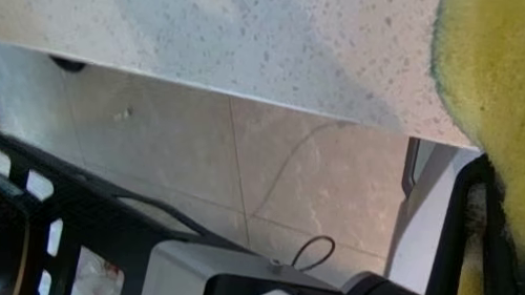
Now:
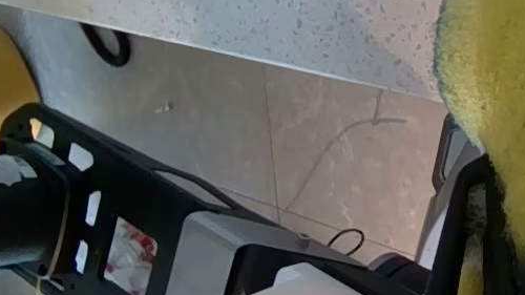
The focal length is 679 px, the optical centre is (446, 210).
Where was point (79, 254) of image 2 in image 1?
[42, 284]
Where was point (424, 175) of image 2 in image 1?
[394, 178]
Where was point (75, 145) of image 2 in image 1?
[33, 173]
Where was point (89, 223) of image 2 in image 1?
[51, 252]
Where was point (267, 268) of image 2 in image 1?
out of view
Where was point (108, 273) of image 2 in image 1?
out of view
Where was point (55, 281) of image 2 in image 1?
out of view
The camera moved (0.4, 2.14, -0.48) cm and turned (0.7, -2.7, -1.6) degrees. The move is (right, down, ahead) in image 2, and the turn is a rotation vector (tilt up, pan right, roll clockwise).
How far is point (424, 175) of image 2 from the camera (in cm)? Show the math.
Match in image 1: (394, 178)
Lens distortion: small
Without the rotation = (394, 178) rotated by (-0.7, 2.7, 1.6) degrees = (427, 185)
Disparity in y = 185 - 175 = 10 px
Pixels from centre = 185 - 210 = -25 px
Depth = (focal length · move down - pixels from centre · move ahead) / disparity = (679 · 2.14 - (-25) · (-0.48)) / 10 = (1453.06 - 12) / 10 = 1441.06 / 10 = 144.1 cm
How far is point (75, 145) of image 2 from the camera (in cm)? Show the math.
Match in image 1: (33, 173)
Lens distortion: small
Without the rotation = (33, 173) rotated by (-0.7, 2.7, 1.6) degrees = (77, 171)
Disparity in y = 171 - 145 = 26 px
Pixels from centre = 171 - 210 = -39 px
Depth = (focal length · move down - pixels from centre · move ahead) / disparity = (679 · 2.14 - (-39) · (-0.48)) / 26 = (1453.06 - 18.72) / 26 = 1434.34 / 26 = 55.2 cm
